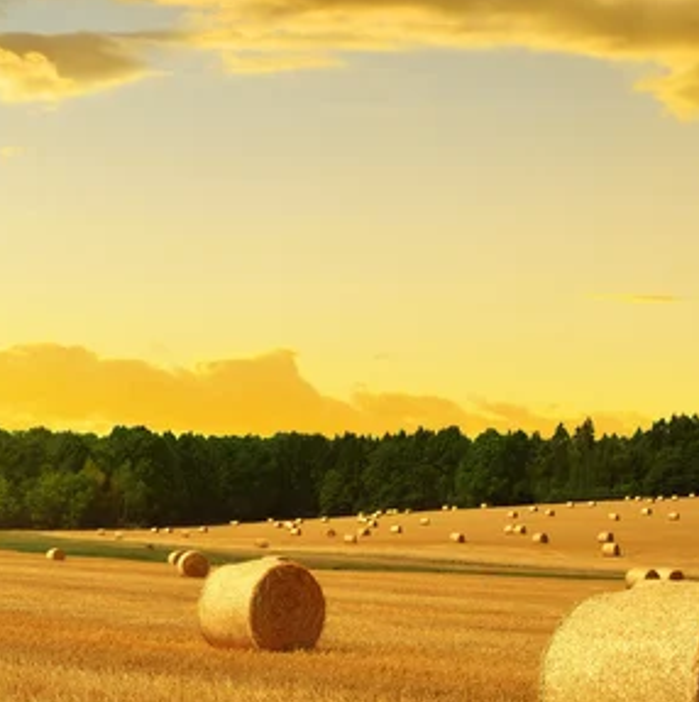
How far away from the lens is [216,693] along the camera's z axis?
62.0ft

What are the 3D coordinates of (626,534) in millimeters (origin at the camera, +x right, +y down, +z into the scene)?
(11589, 7675, 79481)

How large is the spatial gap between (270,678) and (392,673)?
5.28ft

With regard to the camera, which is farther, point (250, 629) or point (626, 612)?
point (250, 629)

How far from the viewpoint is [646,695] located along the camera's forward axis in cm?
1441

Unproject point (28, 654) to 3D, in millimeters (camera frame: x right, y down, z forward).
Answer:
(-3963, 3741, 22951)

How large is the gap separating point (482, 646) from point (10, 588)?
57.5 feet

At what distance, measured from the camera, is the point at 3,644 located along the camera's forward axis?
80.4 feet

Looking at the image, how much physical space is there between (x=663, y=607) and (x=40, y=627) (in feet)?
48.1

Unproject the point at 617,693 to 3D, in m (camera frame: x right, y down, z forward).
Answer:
(2.03, 2.61, 14.50)

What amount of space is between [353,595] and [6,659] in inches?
808

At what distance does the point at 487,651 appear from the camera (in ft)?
84.2

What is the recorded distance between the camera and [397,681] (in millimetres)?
20979

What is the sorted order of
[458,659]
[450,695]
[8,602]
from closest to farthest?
[450,695] < [458,659] < [8,602]

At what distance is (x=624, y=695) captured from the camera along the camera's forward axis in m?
14.5

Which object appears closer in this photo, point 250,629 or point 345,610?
point 250,629

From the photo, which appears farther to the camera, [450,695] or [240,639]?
[240,639]

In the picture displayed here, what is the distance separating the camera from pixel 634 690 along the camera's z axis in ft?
47.5

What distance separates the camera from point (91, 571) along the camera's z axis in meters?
54.6

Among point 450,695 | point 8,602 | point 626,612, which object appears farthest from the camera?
point 8,602

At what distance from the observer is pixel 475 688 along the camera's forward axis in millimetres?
20262

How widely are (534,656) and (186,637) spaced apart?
5.82 m

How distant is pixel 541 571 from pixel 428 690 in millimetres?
42499
